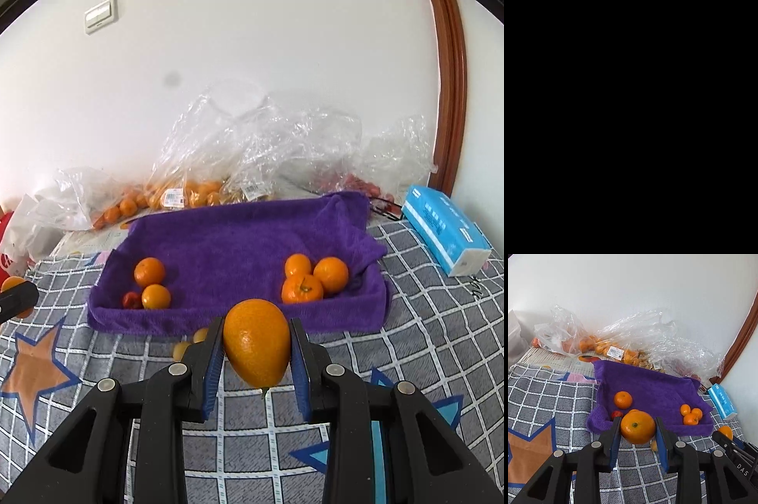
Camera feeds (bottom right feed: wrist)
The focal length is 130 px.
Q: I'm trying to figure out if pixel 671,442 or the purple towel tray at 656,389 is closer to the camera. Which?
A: It's pixel 671,442.
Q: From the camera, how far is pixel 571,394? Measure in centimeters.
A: The depth is 27.0cm.
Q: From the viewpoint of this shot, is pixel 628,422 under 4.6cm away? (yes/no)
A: No.
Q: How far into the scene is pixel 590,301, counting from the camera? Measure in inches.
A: About 15.6in.
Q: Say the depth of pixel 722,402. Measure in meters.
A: I'd say 0.417m.
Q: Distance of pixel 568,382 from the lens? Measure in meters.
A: Looks like 0.291m.
